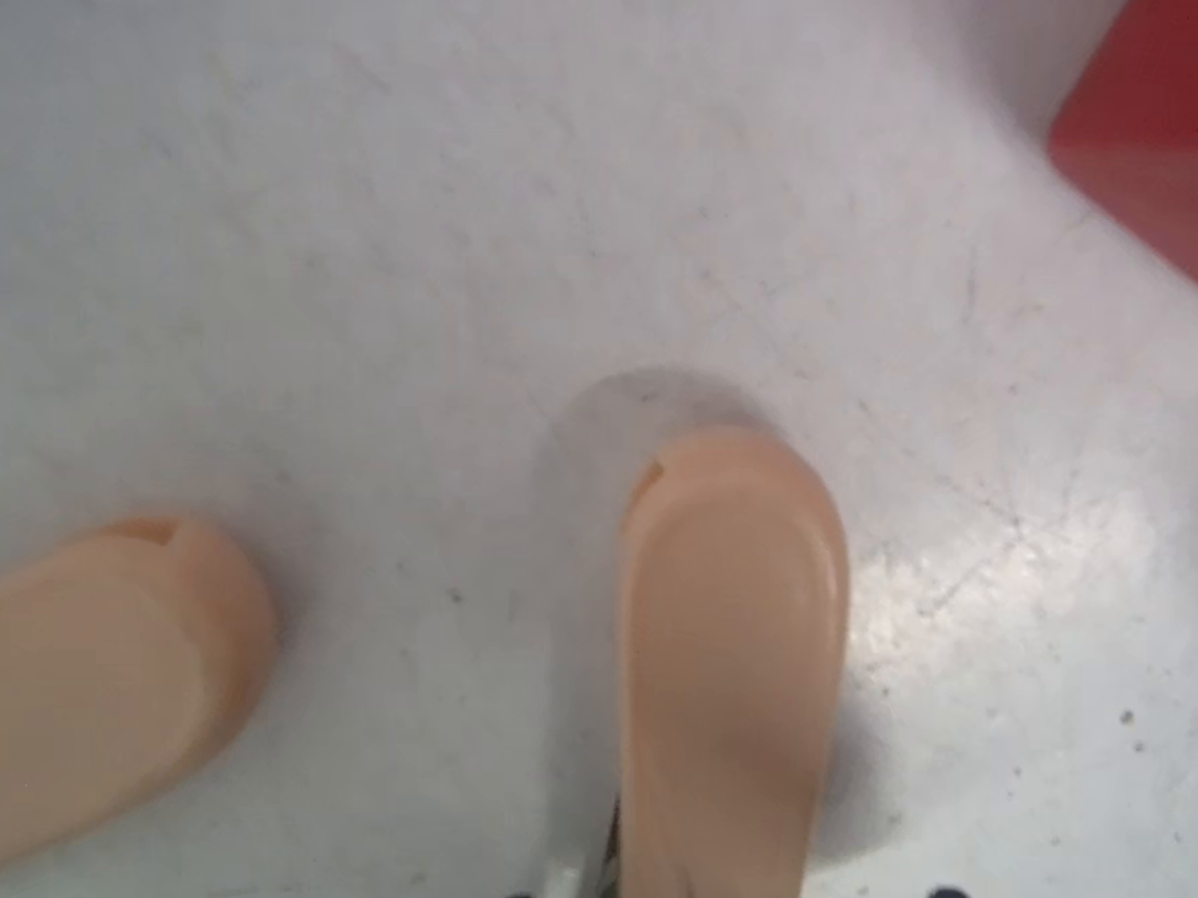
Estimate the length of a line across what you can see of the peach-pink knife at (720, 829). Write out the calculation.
True size ≈ 2.0 cm
Endpoints: (616, 819), (812, 839)
Size in pixels = √((812 - 616)² + (839 - 819)²) = 197 px
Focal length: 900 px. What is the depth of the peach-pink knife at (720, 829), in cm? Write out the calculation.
Depth = focal length × true size / size in pixels = 900 × 2.0 / 197 = 9.1 cm
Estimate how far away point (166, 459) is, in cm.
8.0
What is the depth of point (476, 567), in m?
0.087
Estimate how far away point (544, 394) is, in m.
0.084
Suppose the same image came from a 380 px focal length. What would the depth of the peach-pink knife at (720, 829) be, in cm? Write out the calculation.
Depth = focal length × true size / size in pixels = 380 × 2.0 / 197 = 3.9 cm
